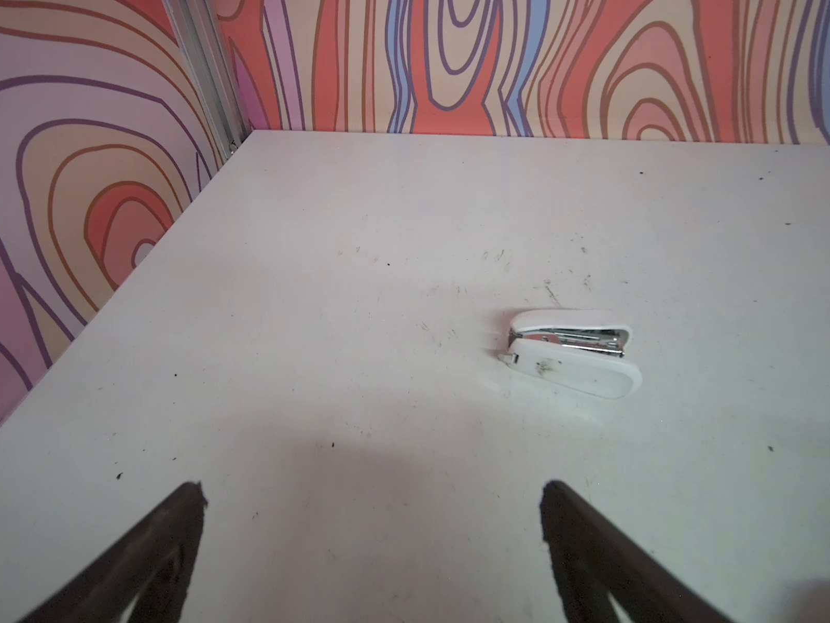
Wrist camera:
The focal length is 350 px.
Project the fingertip-to-small white stapler vector onto the approach axis: how long is it?
=> Estimated 8.6cm.
Where's the small white stapler relative to the claw, left or right?
=> Right, I think.
